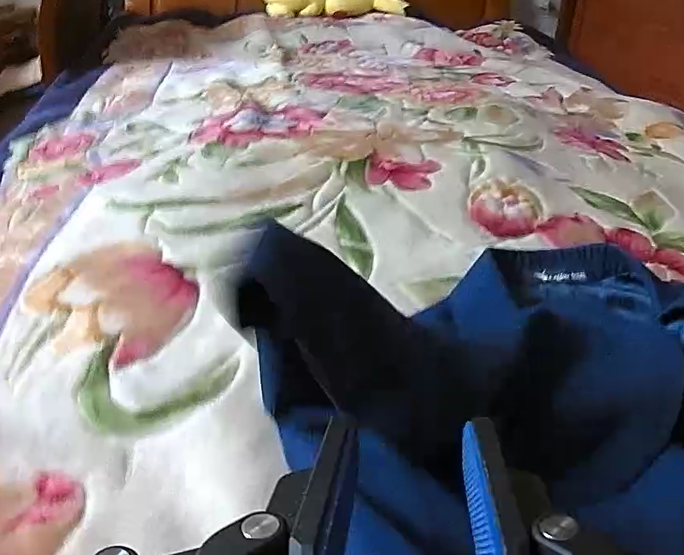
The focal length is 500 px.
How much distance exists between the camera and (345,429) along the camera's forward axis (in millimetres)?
105

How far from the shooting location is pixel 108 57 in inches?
45.48

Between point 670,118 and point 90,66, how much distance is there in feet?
4.290

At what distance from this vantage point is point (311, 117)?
721 millimetres

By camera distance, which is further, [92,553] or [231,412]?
[231,412]

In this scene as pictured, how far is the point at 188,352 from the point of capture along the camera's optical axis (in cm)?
30.7

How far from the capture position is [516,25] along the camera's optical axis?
4.946 feet

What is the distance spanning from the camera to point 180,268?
15.10 inches

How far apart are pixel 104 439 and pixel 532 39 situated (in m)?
1.672

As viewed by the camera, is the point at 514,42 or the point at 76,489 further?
the point at 514,42

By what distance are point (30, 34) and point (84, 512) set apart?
1.818 meters

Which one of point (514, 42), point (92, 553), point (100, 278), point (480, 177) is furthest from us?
point (514, 42)

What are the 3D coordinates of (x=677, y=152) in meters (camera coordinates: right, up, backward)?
(0.542, 0.221, -0.665)

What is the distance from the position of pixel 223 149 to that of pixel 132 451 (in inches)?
17.29

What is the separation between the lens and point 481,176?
1.777 feet

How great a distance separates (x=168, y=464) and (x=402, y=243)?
267 millimetres

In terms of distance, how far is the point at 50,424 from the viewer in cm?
25.2

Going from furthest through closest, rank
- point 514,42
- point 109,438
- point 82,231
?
point 514,42 > point 82,231 > point 109,438

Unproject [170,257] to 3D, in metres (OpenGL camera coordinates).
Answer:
(-0.143, 0.018, -0.397)

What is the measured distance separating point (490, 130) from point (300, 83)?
40.5 cm

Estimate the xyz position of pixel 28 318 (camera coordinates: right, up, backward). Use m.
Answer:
(-0.246, -0.026, -0.330)

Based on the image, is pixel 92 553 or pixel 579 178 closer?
pixel 92 553

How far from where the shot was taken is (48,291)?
0.358 meters
